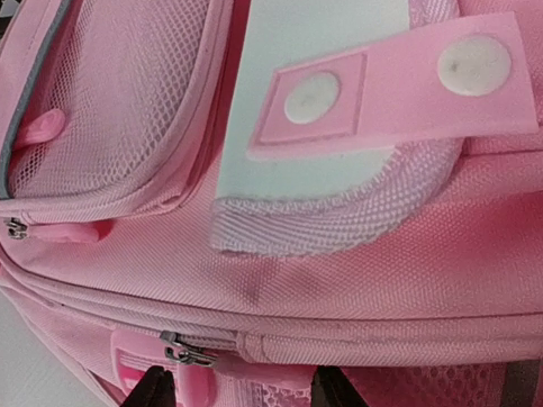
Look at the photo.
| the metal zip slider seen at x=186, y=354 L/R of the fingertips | left |
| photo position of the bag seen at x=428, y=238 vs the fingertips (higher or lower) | higher |
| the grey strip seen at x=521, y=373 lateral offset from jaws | right 2.6in |
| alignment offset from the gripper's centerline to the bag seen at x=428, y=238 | right 1.4in, up 1.8in |
